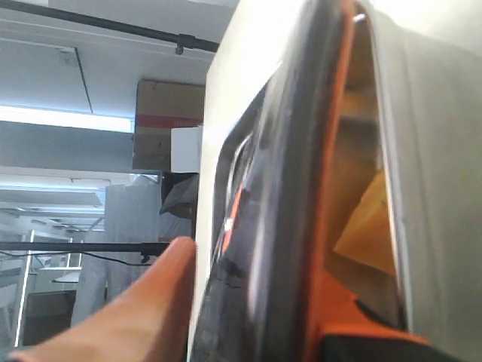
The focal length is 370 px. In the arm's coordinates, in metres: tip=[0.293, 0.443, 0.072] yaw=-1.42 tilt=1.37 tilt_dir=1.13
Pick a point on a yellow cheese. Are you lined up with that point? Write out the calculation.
Yellow cheese: pixel (369, 226)
Spot straight below the gripper: (466, 266)
Error right in the picture: about 0.000 m
Error up in the picture: about 0.013 m
Picture right, in the arm's axes = (cos(yaw), sin(yaw)) = (cos(-1.42), sin(-1.42)) = (0.150, -0.989)
Picture up, in the arm's axes = (-sin(yaw), cos(yaw)) = (0.989, 0.150)
Move = error right * picture right + error up * picture up = 0.000 * (0.150, -0.989) + 0.013 * (0.989, 0.150) = (0.013, 0.002) m
Target = tip + move = (0.293, 0.443) + (0.013, 0.002) = (0.306, 0.445) m
Distance to move = sqrt(0.013^2 + 0.002^2) = 0.013 m
Lined up (within 0.02 m)? 0.013 < 0.02, so yes
